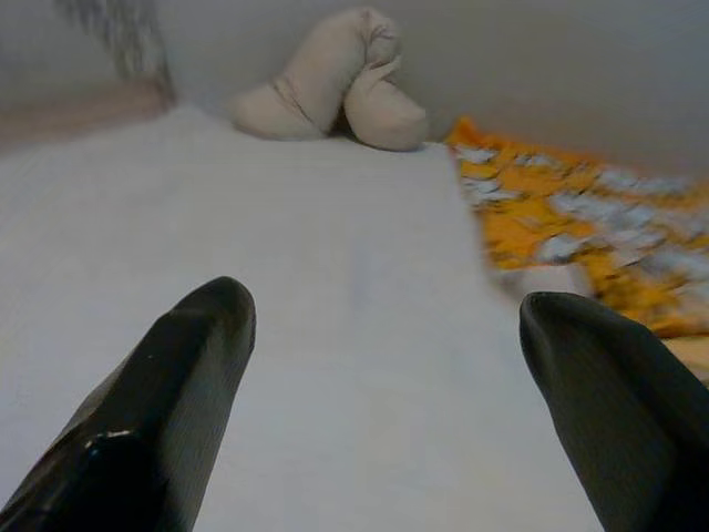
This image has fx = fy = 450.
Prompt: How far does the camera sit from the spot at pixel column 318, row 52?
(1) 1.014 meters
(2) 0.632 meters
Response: (1) 1.014 meters

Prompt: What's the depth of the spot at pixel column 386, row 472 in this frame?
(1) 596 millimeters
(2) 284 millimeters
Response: (2) 284 millimeters

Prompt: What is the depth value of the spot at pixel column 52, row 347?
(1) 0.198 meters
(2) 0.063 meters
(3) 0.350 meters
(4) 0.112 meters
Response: (3) 0.350 meters

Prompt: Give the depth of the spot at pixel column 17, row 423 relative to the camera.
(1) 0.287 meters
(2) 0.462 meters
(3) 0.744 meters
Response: (1) 0.287 meters

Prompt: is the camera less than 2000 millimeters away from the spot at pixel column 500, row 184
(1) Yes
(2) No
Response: (1) Yes

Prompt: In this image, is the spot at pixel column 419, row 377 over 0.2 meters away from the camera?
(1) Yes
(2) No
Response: (1) Yes

